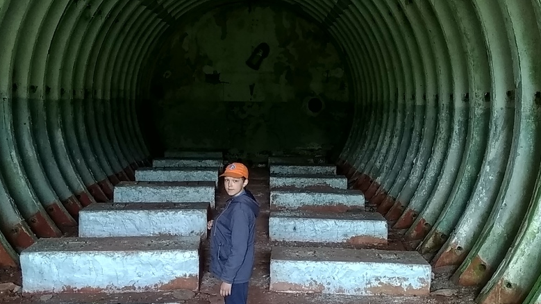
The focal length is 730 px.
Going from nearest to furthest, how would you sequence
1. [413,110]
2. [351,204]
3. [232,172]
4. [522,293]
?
[232,172]
[522,293]
[351,204]
[413,110]

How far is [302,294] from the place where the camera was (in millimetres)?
6772

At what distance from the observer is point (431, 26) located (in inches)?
379

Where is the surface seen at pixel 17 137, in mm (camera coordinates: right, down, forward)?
(-3434, -201, 9949)

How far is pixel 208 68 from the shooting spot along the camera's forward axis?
62.8 feet

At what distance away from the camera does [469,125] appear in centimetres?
887

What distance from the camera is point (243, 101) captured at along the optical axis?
760 inches

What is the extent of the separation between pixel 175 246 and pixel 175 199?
363 centimetres

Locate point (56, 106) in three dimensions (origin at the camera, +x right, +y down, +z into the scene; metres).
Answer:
(-3.31, -0.70, 11.35)

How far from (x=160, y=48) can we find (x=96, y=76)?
16.8 ft

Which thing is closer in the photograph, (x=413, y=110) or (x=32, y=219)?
(x=32, y=219)

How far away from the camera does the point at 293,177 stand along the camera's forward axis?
11.9 m

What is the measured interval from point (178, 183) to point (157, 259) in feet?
15.0

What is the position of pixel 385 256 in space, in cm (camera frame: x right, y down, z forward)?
(110, 100, 693)

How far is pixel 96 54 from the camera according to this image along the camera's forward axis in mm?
13038

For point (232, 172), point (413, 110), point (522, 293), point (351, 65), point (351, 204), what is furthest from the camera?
point (351, 65)

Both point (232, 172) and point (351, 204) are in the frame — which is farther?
point (351, 204)

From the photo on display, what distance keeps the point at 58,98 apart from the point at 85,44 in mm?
1210

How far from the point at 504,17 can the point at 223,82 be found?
1277 cm

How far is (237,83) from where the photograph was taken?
19.2m

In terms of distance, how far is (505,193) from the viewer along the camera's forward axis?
22.6 ft

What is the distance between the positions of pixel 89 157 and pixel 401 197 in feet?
18.0

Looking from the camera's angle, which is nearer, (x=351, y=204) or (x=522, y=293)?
(x=522, y=293)
